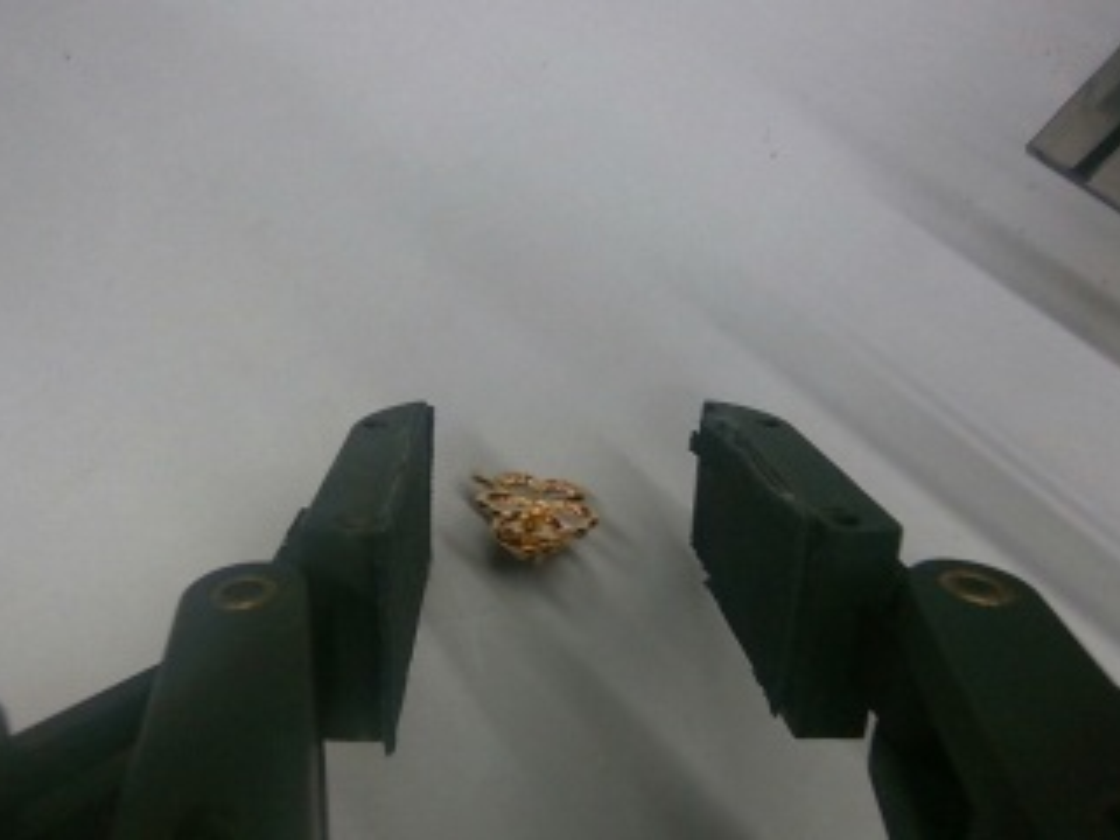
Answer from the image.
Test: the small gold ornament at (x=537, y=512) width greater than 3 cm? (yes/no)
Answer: No.
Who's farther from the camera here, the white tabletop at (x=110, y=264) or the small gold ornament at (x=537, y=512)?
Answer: white tabletop
